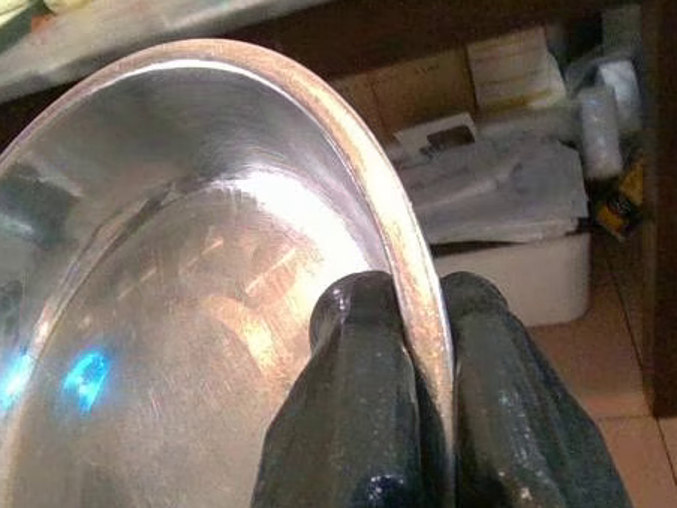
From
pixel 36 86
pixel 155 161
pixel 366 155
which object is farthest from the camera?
pixel 36 86

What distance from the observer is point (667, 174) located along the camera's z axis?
0.582 m

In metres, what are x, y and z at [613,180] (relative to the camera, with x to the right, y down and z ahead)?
(0.460, -0.123, 1.001)

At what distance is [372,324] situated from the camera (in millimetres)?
76

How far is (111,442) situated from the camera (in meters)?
0.154

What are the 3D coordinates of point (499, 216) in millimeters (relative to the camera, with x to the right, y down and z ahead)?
(245, -57, 915)

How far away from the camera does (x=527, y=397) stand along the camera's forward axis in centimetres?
6.4

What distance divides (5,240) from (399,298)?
5.44 inches

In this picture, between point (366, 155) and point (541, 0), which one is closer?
point (366, 155)

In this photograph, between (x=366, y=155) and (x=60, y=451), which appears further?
(x=60, y=451)

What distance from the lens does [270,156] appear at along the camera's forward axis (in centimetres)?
13.4

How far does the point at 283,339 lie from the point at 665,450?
87.4 cm

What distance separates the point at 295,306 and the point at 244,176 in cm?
3.7

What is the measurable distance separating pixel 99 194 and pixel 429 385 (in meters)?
0.129

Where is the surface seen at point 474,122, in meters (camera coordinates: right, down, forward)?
(0.235, -0.228, 1.045)

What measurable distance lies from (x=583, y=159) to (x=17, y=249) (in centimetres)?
96.6

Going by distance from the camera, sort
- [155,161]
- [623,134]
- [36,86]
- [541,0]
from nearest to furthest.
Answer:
[155,161]
[541,0]
[36,86]
[623,134]

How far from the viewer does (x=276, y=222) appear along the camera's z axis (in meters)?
0.139

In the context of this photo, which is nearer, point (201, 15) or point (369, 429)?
point (369, 429)

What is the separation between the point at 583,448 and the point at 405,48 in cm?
49.4

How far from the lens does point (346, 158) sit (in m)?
0.092

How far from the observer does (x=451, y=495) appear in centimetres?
6.6

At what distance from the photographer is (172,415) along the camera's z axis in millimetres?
143
